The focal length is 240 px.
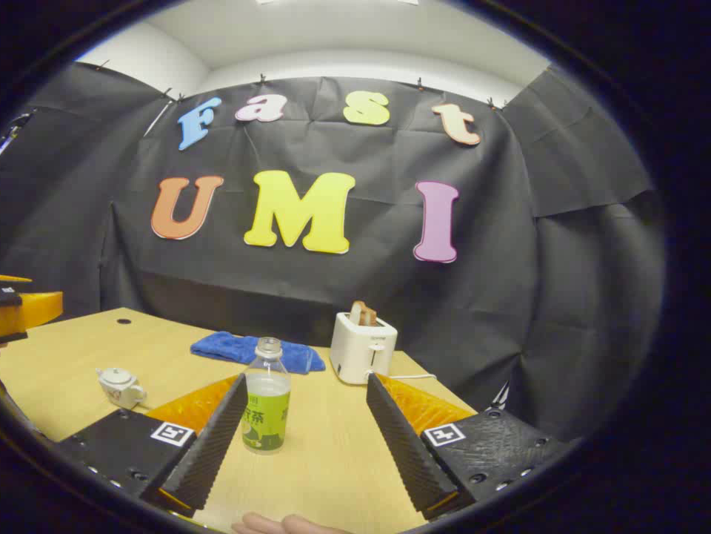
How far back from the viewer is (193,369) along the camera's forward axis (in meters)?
0.41

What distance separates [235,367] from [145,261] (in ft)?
2.32

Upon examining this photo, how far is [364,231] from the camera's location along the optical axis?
765 mm

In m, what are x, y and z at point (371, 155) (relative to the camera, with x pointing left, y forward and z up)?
(-0.076, 0.796, 0.466)

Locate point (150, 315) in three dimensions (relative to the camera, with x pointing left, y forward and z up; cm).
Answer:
(87.0, 72.3, -24.0)

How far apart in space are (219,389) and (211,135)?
47.34 inches

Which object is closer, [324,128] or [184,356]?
[184,356]

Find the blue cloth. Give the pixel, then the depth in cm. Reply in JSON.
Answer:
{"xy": [229, 346], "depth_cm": 54.9}

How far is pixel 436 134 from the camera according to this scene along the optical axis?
795 mm

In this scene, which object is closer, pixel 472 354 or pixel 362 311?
pixel 362 311

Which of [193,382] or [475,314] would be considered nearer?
[193,382]

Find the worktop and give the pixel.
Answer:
[57,371]

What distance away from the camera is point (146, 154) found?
748 mm

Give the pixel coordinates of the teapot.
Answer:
(120, 387)

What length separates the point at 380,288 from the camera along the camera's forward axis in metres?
0.76

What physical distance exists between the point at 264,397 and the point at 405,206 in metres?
0.72

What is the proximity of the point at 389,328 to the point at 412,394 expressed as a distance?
45.2 centimetres

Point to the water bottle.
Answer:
(266,397)

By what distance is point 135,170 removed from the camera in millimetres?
738

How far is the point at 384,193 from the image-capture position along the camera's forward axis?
773 millimetres

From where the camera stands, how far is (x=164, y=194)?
756mm
